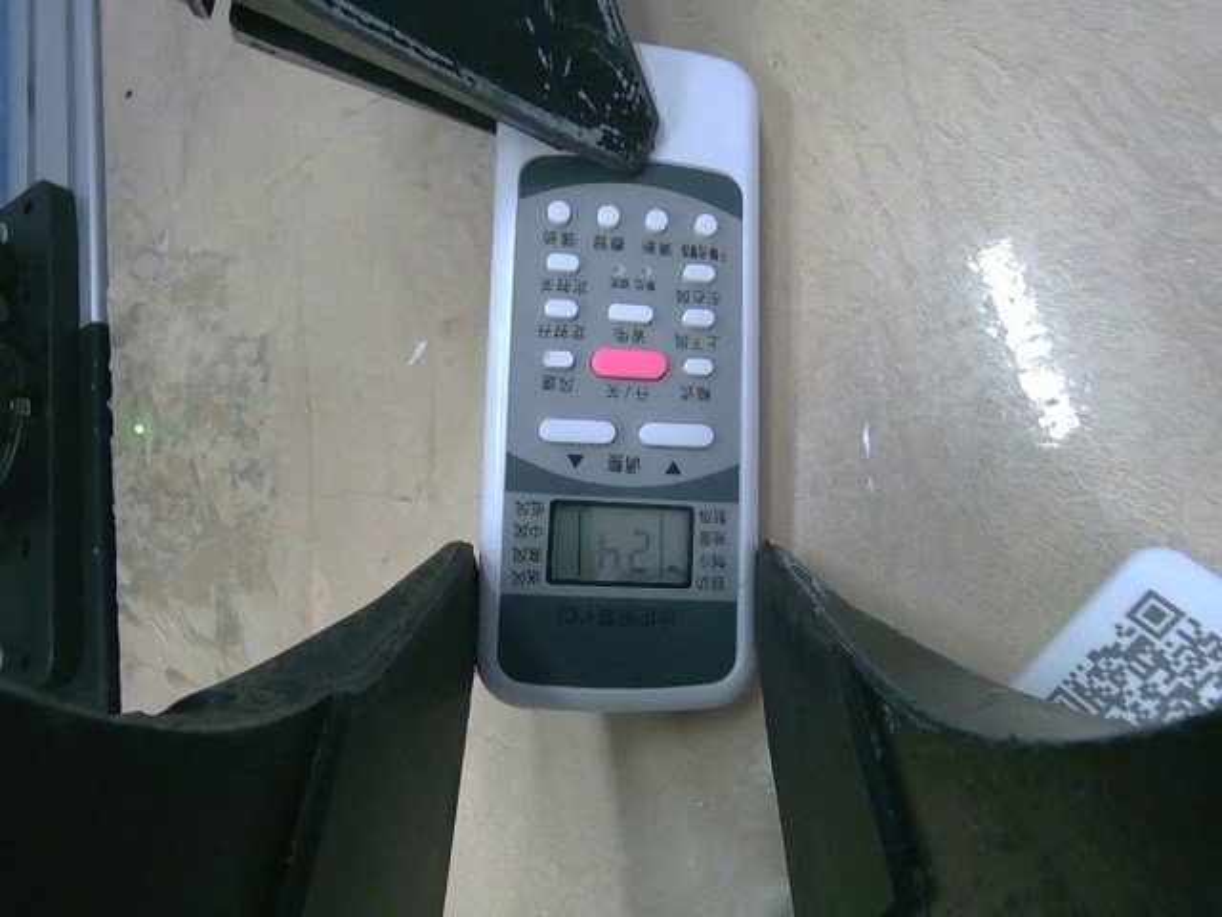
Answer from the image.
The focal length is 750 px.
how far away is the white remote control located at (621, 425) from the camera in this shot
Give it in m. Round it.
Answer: Maybe 0.14 metres.
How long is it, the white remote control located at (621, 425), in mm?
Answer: Maybe 102 millimetres.
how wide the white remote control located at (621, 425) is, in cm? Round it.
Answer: About 5 centimetres across.
